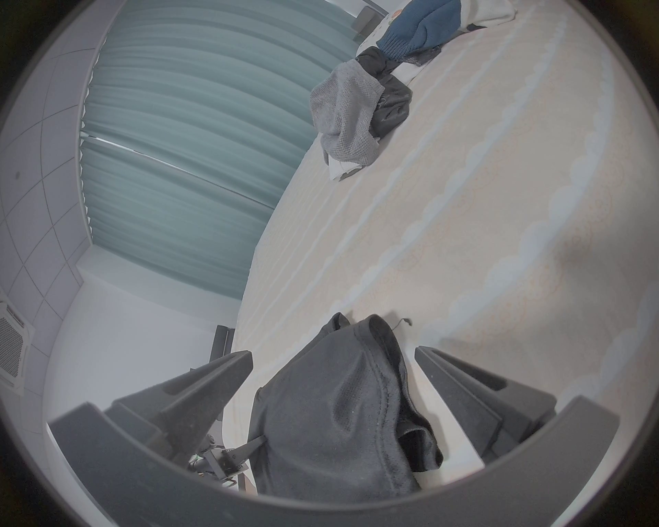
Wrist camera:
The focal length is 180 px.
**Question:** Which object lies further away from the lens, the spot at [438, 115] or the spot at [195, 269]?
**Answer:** the spot at [195, 269]

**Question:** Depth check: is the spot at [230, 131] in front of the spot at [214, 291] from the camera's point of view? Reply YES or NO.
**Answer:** YES

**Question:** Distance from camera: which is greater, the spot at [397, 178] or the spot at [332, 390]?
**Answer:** the spot at [397, 178]

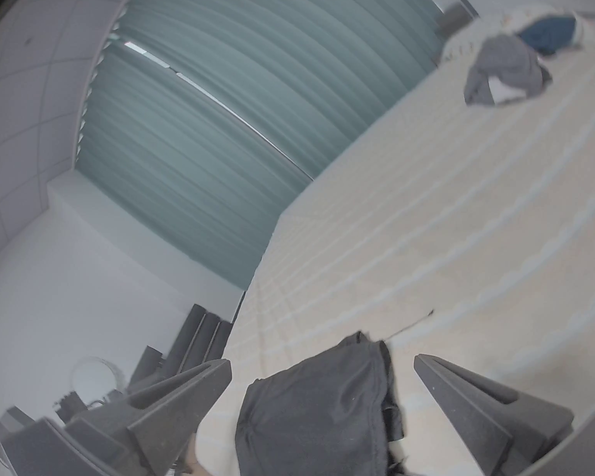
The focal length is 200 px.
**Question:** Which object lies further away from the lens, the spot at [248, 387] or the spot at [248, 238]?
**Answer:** the spot at [248, 238]

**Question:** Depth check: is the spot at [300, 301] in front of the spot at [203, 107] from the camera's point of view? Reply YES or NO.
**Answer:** YES

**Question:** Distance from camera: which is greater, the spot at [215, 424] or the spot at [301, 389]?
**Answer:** the spot at [215, 424]

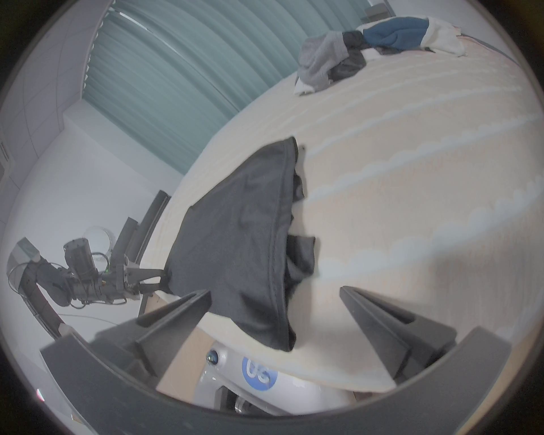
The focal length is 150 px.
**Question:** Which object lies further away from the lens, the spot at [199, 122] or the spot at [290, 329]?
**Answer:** the spot at [199, 122]

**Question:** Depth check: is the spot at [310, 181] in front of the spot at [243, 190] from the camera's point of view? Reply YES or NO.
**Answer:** YES

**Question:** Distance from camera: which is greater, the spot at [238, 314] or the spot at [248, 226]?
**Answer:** the spot at [248, 226]

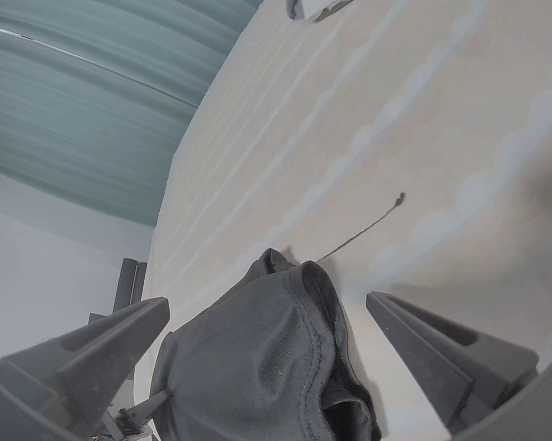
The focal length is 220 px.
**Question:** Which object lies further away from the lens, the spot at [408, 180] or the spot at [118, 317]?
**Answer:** the spot at [408, 180]

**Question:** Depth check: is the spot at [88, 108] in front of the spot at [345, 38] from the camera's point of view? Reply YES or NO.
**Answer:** NO

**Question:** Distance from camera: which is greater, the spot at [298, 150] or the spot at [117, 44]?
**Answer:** the spot at [117, 44]

